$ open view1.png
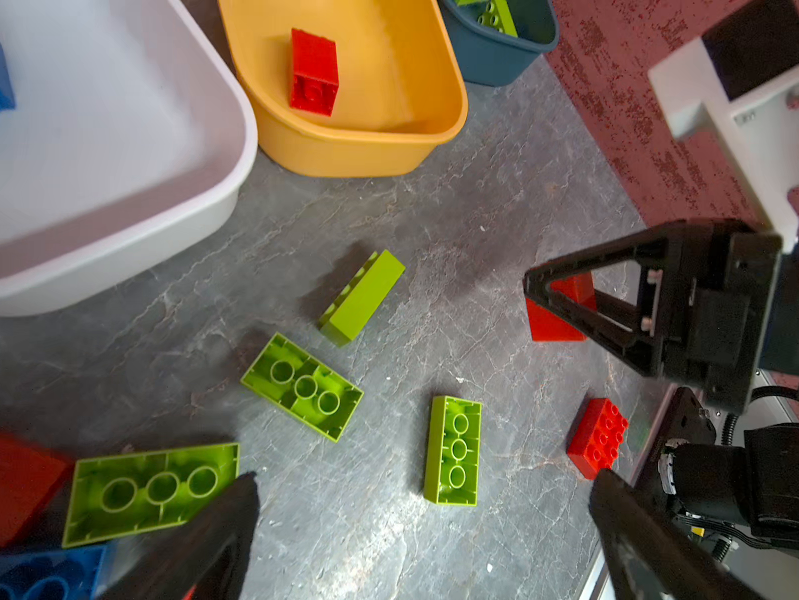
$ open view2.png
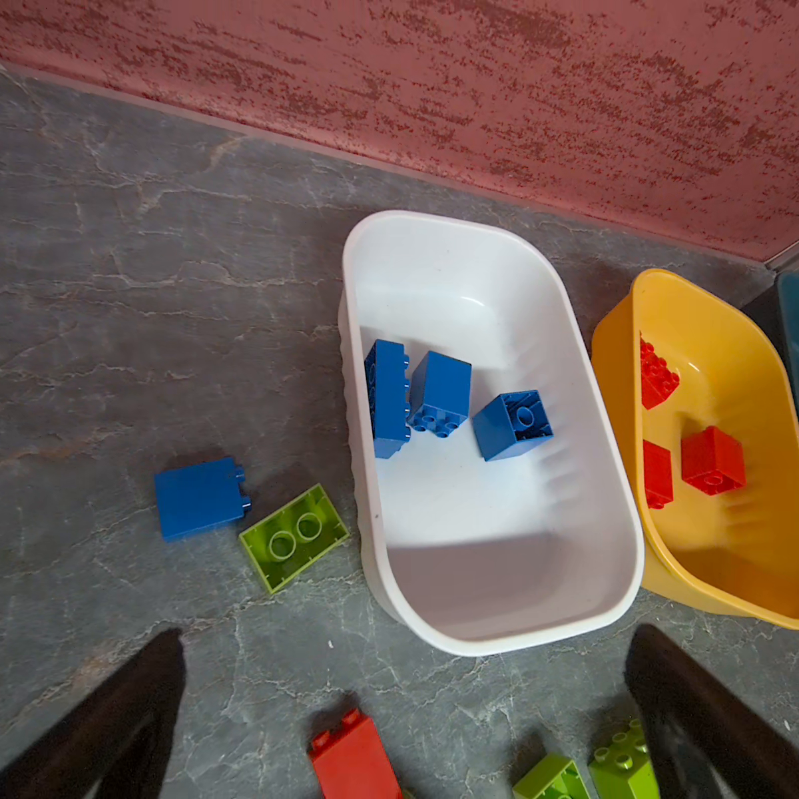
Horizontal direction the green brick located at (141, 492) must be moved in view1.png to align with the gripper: right.
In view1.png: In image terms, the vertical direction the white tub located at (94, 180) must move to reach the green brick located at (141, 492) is down.
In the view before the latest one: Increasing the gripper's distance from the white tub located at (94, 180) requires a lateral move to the right.
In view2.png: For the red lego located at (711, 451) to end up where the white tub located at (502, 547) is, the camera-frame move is 18.6cm left, 5.1cm down and 7.1cm back.
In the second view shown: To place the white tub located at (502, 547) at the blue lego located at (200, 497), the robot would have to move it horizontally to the left in the image.
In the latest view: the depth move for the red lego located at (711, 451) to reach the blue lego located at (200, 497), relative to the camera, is closer
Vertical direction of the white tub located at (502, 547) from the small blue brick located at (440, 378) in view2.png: down
